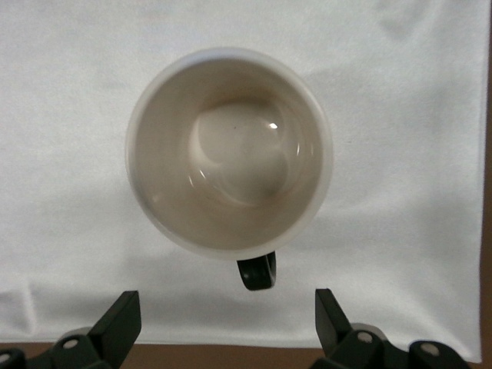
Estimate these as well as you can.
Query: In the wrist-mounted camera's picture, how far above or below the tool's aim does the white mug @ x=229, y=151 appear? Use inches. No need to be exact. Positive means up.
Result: 3
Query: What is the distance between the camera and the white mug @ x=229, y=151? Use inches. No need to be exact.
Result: 8
